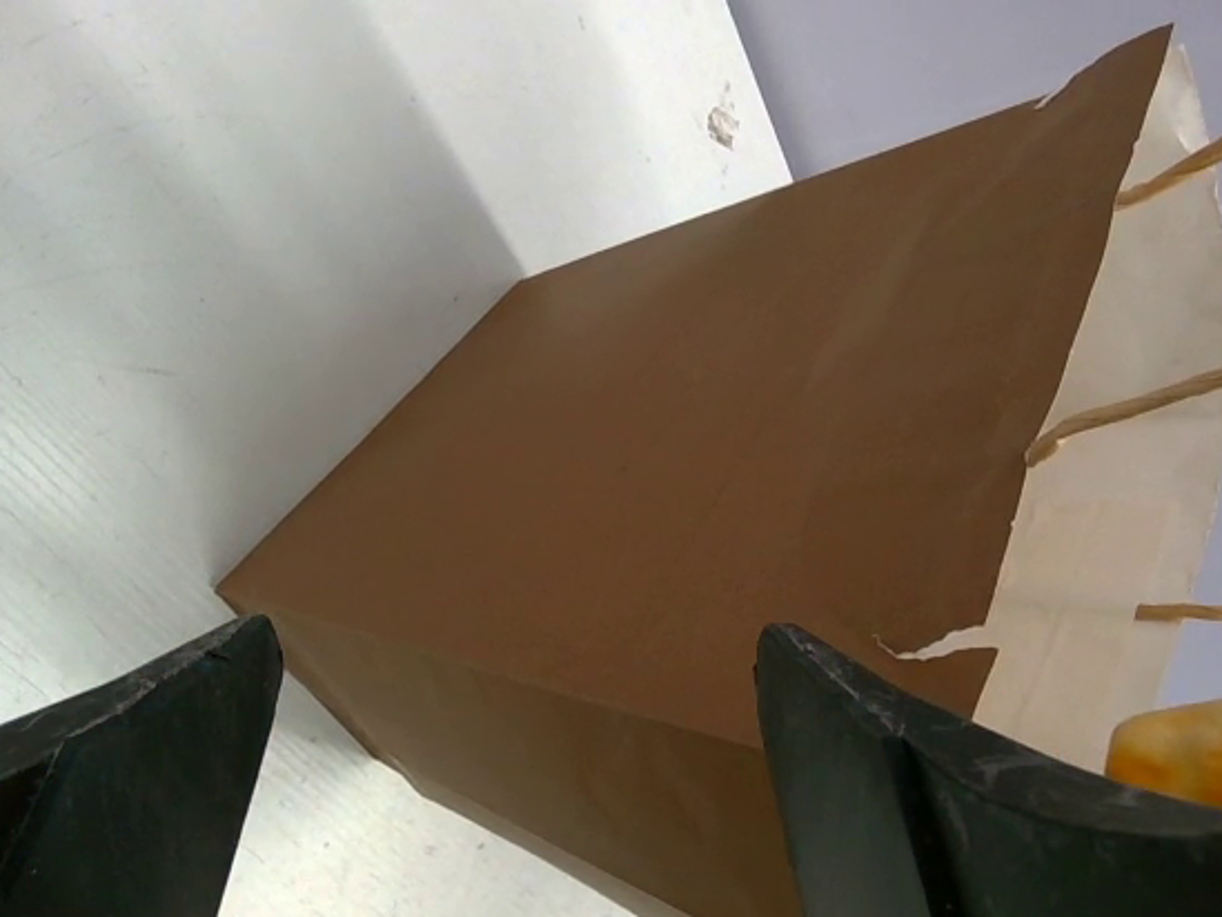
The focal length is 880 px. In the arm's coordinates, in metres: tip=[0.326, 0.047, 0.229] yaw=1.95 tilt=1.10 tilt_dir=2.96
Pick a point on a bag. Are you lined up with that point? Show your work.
Bag: at (751, 417)
Where the gripper would land if it went straight down: (85, 576)
Gap right in the picture ≈ 0.098 m
Gap up in the picture ≈ 0.046 m
Picture right, in the arm's axes = (cos(yaw), sin(yaw)) = (cos(1.95), sin(1.95)) = (-0.370, 0.929)
Picture up, in the arm's axes = (-sin(yaw), cos(yaw)) = (-0.929, -0.370)
Move = gap right · picture right + gap up · picture up = 0.098 · (-0.370, 0.929) + 0.046 · (-0.929, -0.370) = (-0.079, 0.074) m
Target = tip + move = (0.326, 0.047) + (-0.079, 0.074) = (0.247, 0.121) m
Distance to move = √((-0.079)² + 0.074²) = 0.108 m
Lined up (within 0.02 m)? 0.108 ≥ 0.02, so no
